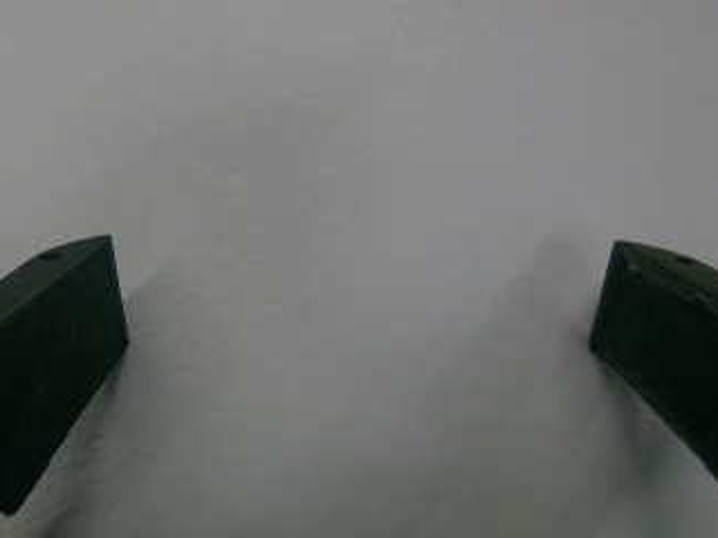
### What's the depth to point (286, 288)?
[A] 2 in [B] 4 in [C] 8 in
B

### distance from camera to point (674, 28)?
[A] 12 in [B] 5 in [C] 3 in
B

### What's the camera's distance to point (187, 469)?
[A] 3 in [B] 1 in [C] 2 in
A

